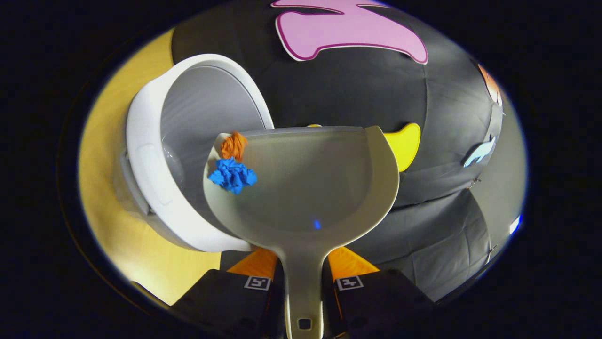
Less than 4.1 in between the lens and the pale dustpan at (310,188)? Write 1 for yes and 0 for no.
0

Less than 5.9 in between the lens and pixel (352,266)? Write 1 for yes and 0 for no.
1

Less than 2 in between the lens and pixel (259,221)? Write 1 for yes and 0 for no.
0

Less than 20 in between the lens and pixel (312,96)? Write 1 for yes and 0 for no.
1

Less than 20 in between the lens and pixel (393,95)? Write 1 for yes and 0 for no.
1

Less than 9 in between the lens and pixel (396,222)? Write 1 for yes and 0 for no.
0

